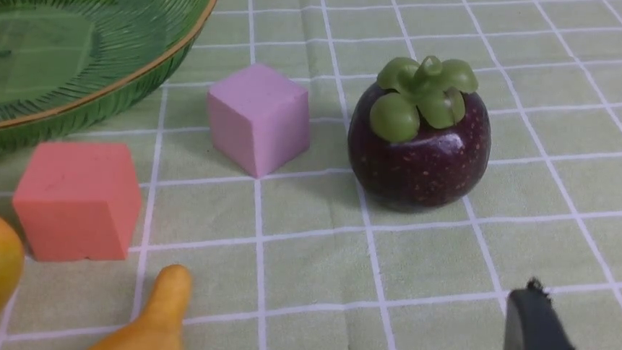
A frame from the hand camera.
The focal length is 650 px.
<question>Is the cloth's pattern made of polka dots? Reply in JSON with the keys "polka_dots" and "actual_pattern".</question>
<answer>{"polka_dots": false, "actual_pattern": "grid of pale lines"}</answer>
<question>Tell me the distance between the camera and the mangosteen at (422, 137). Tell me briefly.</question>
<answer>Maybe 26.2 cm.</answer>
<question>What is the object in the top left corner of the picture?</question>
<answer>A green ribbed bowl or plate</answer>
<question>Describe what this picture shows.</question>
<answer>A dark purple mangosteen, two coloured blocks, part of a green dish and some partly visible orange-yellow items sit on a green cloth with a pale grid pattern.</answer>
